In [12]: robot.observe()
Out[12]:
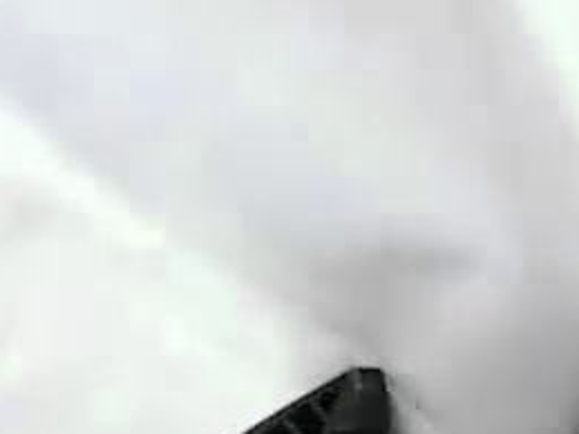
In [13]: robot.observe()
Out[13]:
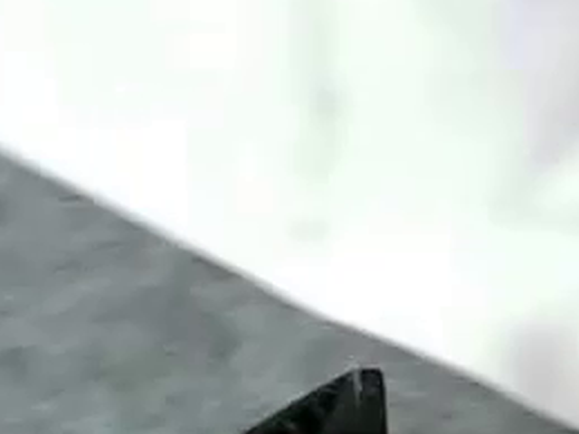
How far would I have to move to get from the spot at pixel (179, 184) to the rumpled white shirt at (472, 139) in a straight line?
2.3 inches.
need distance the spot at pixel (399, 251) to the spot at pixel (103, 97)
2.5 inches.
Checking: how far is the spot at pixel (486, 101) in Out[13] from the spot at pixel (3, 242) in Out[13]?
4.0 inches.
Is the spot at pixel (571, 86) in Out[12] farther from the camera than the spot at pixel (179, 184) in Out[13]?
No.
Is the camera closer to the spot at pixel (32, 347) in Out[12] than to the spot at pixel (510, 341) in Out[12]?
No.
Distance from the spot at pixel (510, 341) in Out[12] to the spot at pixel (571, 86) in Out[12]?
1.3 inches.
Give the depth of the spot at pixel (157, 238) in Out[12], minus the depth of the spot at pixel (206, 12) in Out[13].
-1.6 inches.
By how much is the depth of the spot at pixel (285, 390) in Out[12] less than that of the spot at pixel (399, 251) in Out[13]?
2.4 inches.
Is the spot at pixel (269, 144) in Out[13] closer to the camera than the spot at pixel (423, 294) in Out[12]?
No.
